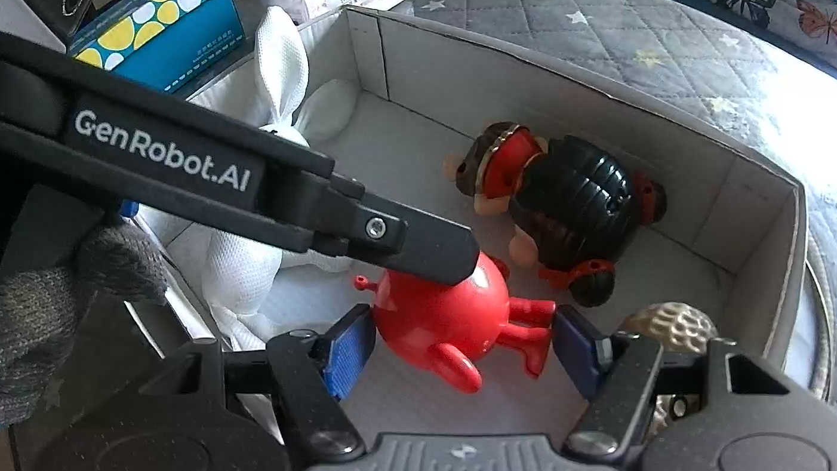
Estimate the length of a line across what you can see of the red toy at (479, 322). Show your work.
True span ~ 5.3 cm
Endpoints: (384, 340), (555, 308)
Apparent span = sqrt((555 - 384)**2 + (340 - 308)**2) = 174 px
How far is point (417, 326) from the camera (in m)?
0.12
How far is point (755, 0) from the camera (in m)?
1.01
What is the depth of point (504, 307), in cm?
13.1
